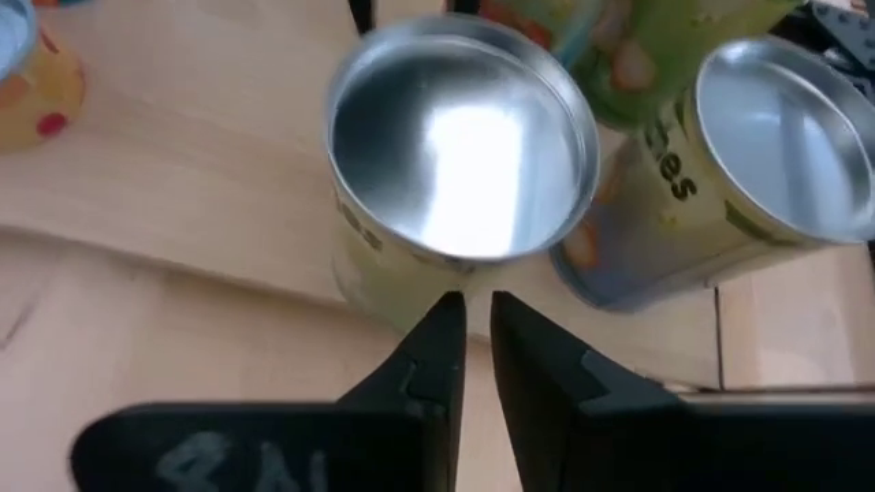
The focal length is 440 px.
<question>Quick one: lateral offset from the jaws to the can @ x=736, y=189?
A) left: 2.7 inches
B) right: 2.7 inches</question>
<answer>B) right: 2.7 inches</answer>
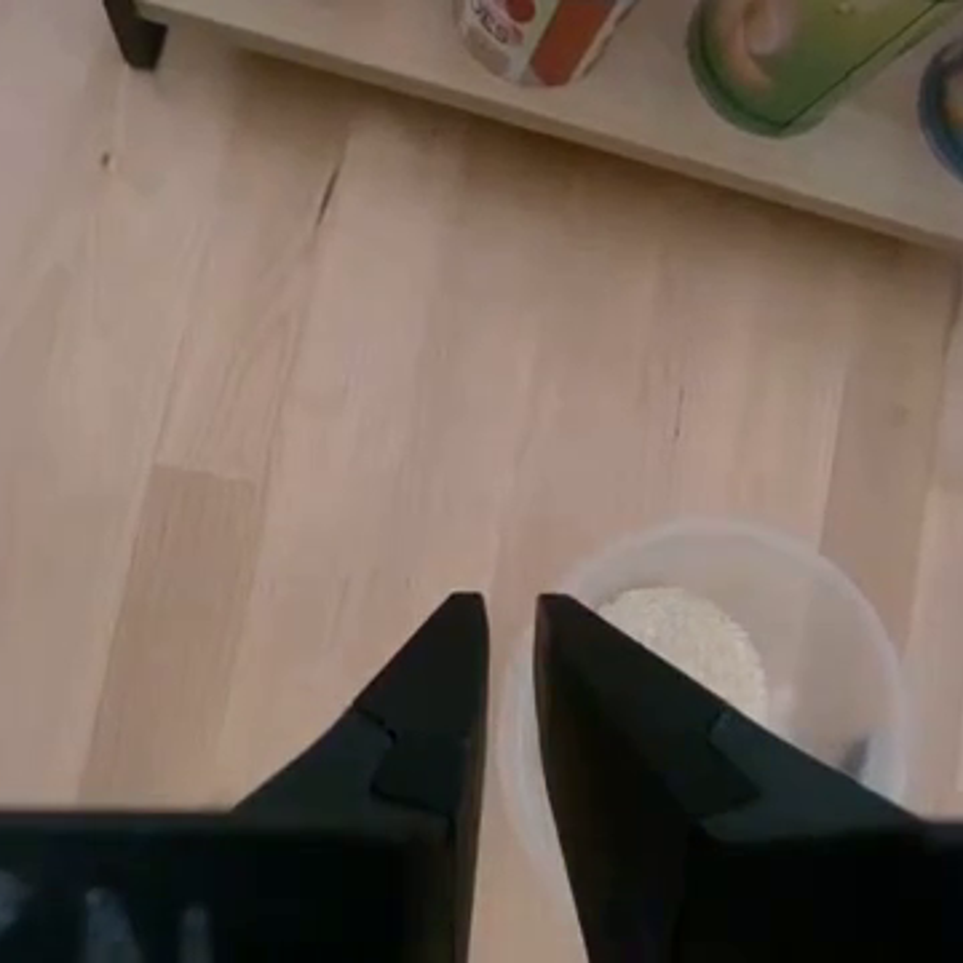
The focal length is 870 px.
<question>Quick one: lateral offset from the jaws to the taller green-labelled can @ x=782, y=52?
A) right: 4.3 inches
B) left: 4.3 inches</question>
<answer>A) right: 4.3 inches</answer>
